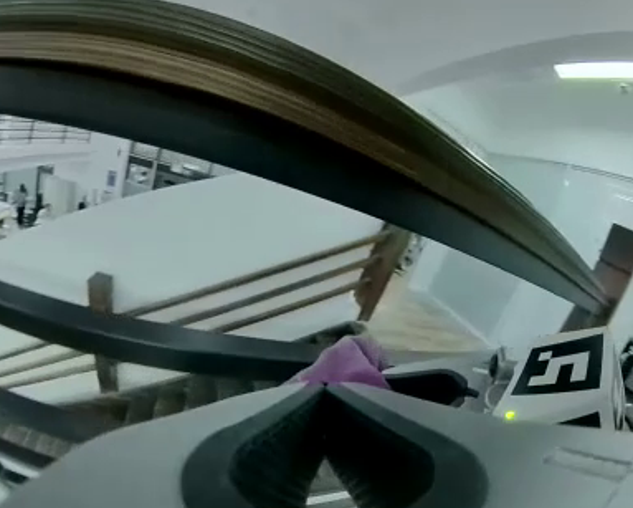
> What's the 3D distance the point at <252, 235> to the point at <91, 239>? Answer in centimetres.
113.0 cm
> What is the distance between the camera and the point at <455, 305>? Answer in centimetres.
318.9 cm
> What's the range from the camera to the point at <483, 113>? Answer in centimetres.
280.1 cm
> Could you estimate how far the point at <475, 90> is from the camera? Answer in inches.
104.4 in
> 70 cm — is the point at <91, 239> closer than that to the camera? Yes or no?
no
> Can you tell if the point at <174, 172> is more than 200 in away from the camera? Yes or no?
yes
